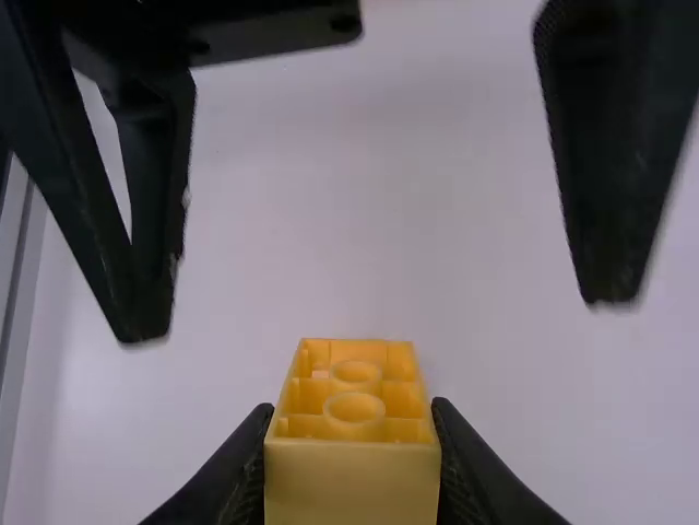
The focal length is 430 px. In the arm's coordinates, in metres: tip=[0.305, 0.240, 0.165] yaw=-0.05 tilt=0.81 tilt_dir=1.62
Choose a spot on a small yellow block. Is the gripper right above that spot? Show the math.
Small yellow block: pixel (353, 480)
Where the gripper would land: (353, 424)
Error right in the picture ≈ 0.001 m
Error up in the picture ≈ -0.009 m
Picture right, in the arm's axes = (cos(yaw), sin(yaw)) = (cos(-0.05), sin(-0.05)) = (0.999, -0.050)
Picture up, in the arm's axes = (-sin(yaw), cos(yaw)) = (0.050, 0.999)
Move = error right * picture right + error up * picture up = 0.001 * (0.999, -0.050) + (-0.009) * (0.050, 0.999) = (0.001, -0.009) m
Target = tip + move = (0.305, 0.240) + (0.001, -0.009) = (0.306, 0.231) m
Distance to move = sqrt(0.001^2 + (-0.009)^2) = 0.009 m
Lined up (within 0.02 m)? 0.009 < 0.02, so yes
